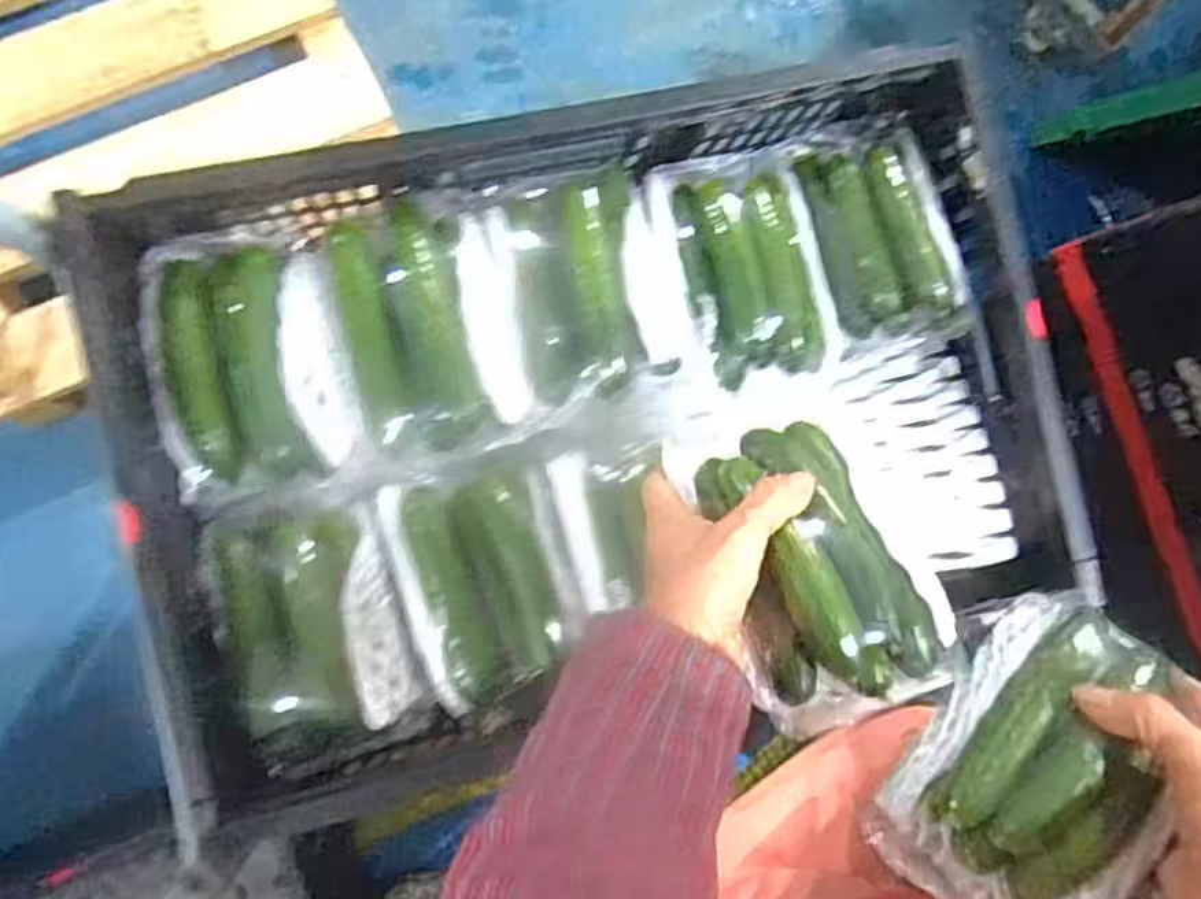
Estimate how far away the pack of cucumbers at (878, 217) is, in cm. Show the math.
Edges: (877, 123), (949, 338)
True size ~ 16.2 cm
Size in pixels = sqrt((949 - 877)**2 + (338 - 123)**2) = 227 px
Focal length ~ 880 px
Depth = focal length * true size / size in pixels = 880 * 16.2 / 227 = 62.8 cm
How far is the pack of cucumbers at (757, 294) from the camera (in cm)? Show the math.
Edges: (731, 176), (783, 371)
True size ~ 13.6 cm
Size in pixels = sqrt((783 - 731)**2 + (371 - 176)**2) = 202 px
Depth = focal length * true size / size in pixels = 880 * 13.6 / 202 = 59.2 cm
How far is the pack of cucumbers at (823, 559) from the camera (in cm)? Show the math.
Edges: (774, 428), (869, 715)
True size ~ 15.8 cm
Size in pixels = sqrt((869 - 774)**2 + (715 - 428)**2) = 302 px
Depth = focal length * true size / size in pixels = 880 * 15.8 / 302 = 46.0 cm
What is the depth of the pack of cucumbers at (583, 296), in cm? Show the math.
Edges: (569, 177), (602, 396)
True size ~ 14.8 cm
Size in pixels = sqrt((602 - 569)**2 + (396 - 177)**2) = 221 px
Depth = focal length * true size / size in pixels = 880 * 14.8 / 221 = 58.9 cm
